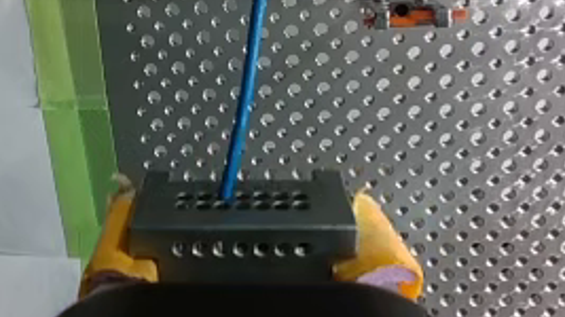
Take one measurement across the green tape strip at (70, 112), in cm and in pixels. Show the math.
Physical size ≈ 4.8 cm
Opposite edges: (45, 117), (107, 107)
Apparent size = √((107 − 45)² + (117 − 107)²) = 63 px
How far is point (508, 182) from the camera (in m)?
0.435
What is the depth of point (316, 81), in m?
0.433
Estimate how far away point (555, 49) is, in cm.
40.8
